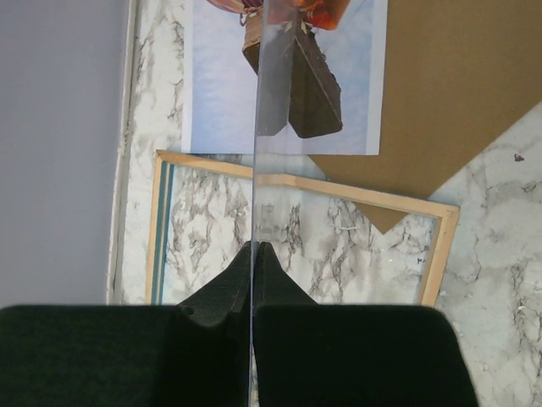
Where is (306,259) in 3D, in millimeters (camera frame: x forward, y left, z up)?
(465, -45, -72)

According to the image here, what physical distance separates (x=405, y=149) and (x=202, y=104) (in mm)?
301

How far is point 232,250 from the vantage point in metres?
0.515

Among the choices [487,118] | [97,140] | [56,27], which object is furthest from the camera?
[97,140]

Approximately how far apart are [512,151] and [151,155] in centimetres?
51.4

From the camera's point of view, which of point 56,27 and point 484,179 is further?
point 56,27

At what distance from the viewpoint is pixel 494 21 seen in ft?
1.132

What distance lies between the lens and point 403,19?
0.381 meters

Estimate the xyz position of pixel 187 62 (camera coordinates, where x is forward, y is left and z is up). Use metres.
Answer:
(0.515, 0.135, 0.226)

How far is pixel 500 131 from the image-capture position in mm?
353

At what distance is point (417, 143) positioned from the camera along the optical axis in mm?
389

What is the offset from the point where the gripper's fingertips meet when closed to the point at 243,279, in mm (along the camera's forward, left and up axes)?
(-50, 2, -3)

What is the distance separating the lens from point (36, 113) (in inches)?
18.59

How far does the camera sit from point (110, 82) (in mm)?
568

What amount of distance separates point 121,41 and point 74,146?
199mm

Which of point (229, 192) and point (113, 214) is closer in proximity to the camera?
point (229, 192)

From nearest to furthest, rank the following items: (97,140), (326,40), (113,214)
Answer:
1. (326,40)
2. (97,140)
3. (113,214)

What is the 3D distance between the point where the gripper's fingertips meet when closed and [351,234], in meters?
0.306

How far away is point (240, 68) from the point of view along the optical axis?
0.475 metres

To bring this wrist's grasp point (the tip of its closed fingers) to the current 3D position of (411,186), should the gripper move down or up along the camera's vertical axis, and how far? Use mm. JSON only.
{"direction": "up", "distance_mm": 45}

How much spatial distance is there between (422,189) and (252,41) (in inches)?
11.93

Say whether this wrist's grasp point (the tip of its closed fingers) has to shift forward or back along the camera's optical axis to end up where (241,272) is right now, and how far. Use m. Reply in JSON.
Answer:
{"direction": "back", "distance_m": 0.044}

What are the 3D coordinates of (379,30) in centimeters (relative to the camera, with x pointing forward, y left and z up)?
(39.3, -12.7, 21.1)

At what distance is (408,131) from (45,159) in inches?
20.33

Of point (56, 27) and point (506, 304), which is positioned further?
point (56, 27)

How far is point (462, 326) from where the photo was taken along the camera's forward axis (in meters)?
0.390

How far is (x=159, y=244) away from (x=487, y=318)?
483 mm
